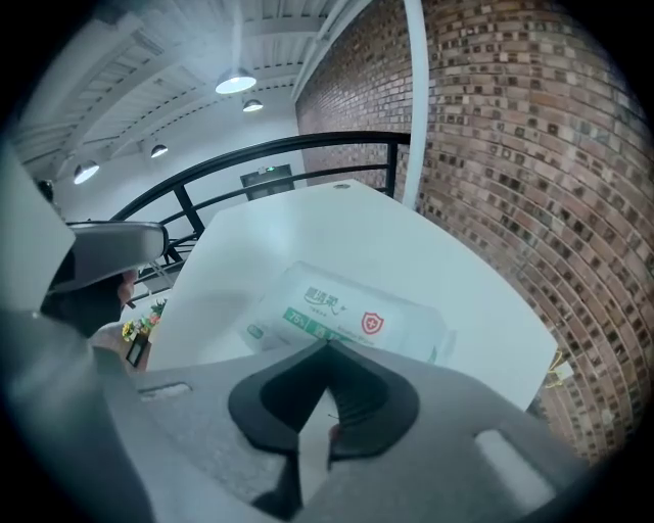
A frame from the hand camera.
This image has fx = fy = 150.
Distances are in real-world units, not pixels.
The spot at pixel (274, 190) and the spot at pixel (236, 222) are 607.0cm apart.
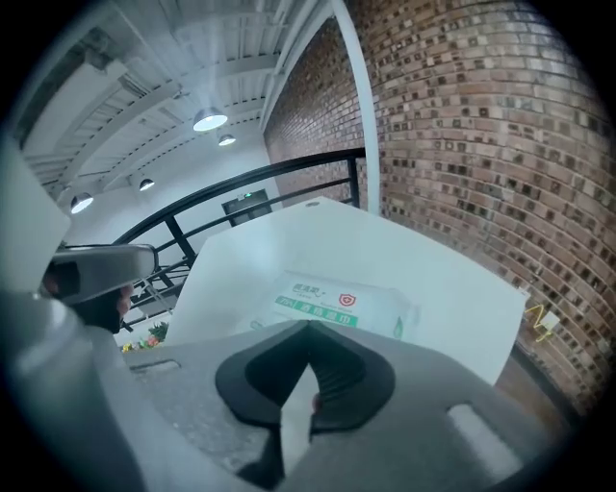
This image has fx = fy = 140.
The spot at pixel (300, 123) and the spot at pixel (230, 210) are 485.5cm apart.
